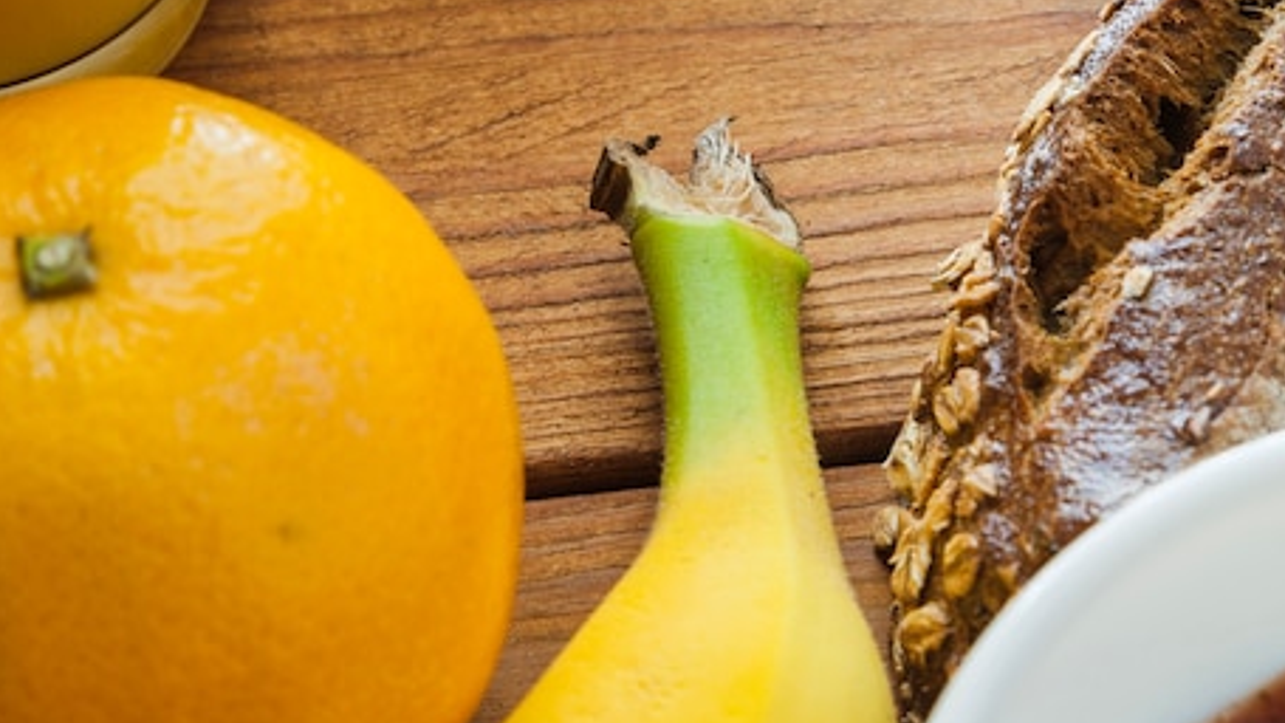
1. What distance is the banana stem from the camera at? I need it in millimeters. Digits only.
392
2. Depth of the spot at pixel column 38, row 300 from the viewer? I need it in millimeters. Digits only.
340
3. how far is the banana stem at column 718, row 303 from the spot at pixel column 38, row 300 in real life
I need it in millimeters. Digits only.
76
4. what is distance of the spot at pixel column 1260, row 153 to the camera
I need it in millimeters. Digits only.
380
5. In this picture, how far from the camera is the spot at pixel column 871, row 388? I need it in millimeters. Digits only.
407
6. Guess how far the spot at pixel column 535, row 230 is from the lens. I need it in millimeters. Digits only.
417
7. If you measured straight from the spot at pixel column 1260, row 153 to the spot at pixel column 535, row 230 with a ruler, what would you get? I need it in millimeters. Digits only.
74
